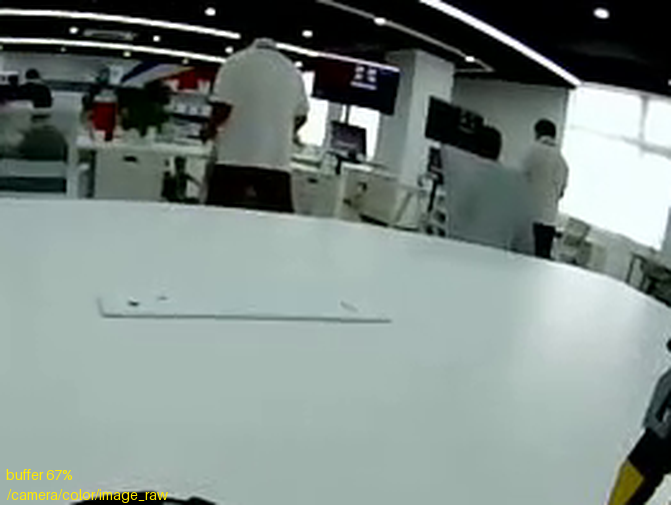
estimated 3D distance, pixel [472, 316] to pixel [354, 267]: 17 cm
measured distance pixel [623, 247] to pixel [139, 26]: 560 cm
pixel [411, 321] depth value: 54 cm
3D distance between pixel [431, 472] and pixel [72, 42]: 601 cm
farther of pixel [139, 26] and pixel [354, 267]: Pixel [139, 26]
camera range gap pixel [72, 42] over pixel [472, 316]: 444 cm
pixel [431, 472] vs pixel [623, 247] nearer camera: Pixel [431, 472]
